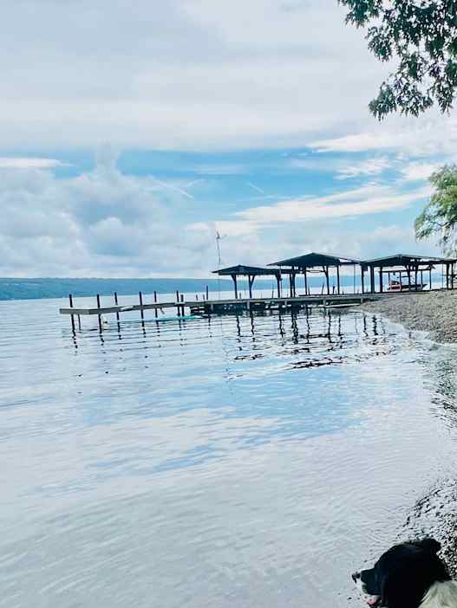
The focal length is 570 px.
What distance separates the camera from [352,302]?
6119cm

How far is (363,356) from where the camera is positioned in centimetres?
2343

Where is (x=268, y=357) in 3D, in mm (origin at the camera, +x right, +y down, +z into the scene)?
(2024, 2733, 26792)

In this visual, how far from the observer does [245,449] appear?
11.3 m

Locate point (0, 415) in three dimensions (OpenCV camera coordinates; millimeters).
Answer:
(-6351, 3476, 17873)

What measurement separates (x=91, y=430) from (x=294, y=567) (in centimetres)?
966

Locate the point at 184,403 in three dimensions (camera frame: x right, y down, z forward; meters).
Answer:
(-1.18, 3.12, 17.30)

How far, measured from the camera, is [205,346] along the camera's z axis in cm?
3523

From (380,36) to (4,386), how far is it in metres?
19.2

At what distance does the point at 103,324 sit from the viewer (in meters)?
63.3

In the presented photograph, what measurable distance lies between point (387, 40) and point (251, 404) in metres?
9.49

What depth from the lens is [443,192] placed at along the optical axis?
179 feet

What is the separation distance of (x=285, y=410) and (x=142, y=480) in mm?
5530

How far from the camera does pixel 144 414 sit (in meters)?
16.2

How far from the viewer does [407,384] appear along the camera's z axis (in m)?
15.7

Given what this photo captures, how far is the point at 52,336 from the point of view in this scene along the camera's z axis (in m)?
53.1

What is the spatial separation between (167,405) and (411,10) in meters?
11.7
